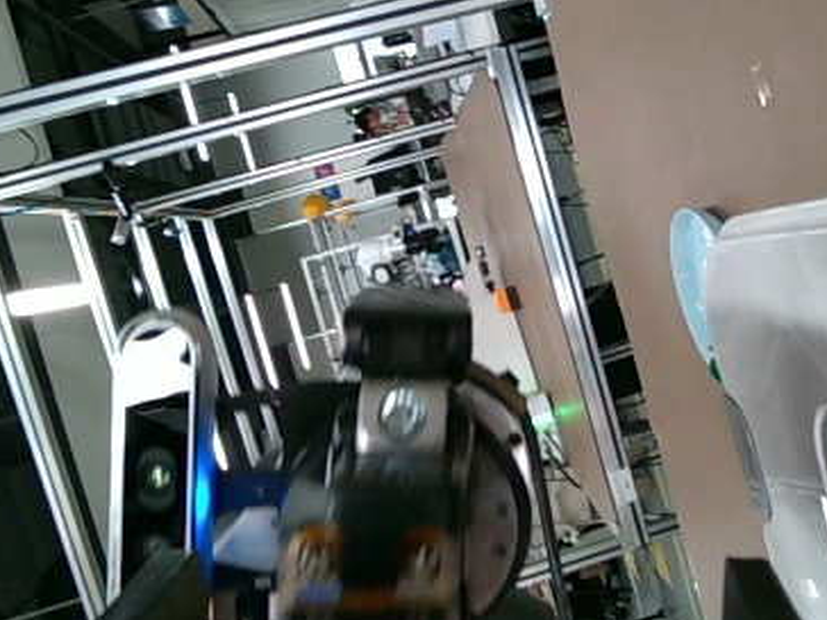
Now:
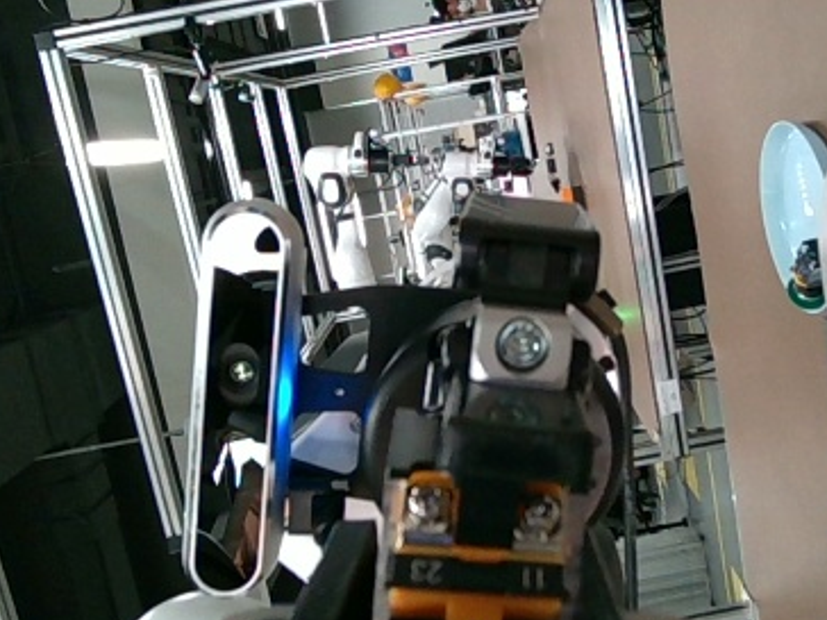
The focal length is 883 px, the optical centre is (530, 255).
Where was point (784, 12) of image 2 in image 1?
[673, 108]
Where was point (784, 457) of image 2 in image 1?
[735, 534]
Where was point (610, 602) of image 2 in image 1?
on the gripper
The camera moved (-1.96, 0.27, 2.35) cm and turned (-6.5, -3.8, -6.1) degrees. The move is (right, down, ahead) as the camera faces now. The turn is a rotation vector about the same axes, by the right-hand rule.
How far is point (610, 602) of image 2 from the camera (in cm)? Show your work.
Same point in image 1: it moves with the camera, so can't triangulate
Estimated depth: about 13.0 cm
